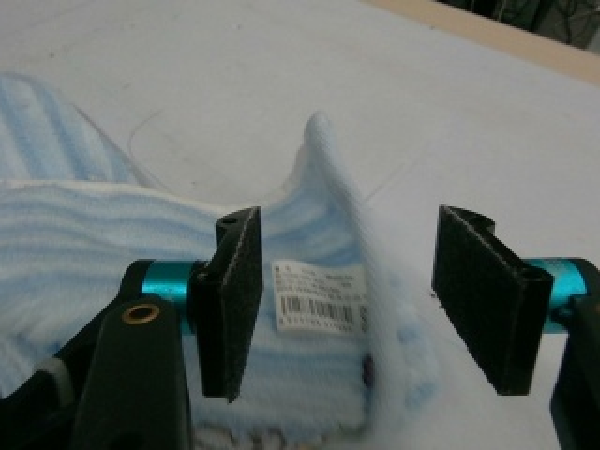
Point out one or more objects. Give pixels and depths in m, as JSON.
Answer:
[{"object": "white tag", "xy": [319, 299], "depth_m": 0.161}]

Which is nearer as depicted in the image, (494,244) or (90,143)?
(494,244)

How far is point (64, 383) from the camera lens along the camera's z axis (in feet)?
0.21

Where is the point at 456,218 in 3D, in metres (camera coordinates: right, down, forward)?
(0.036, -0.002, 0.094)

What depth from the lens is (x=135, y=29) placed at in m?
0.32

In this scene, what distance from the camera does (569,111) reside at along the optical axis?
0.772 ft

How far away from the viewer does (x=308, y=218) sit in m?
0.19

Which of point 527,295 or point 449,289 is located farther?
point 449,289

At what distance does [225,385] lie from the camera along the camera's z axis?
0.07 m

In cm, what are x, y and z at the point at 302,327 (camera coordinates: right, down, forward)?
(0.1, 3.8, 15.1)

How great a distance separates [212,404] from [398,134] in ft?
0.56

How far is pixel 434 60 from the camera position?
0.28 metres

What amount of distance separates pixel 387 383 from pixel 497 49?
0.821ft

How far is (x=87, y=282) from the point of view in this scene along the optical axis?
0.17 metres

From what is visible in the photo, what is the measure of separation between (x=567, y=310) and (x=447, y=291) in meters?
0.03

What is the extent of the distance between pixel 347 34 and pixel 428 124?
113 millimetres

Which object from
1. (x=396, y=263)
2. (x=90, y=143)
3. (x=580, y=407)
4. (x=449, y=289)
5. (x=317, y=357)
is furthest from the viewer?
(x=90, y=143)

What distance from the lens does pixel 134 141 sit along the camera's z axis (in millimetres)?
242
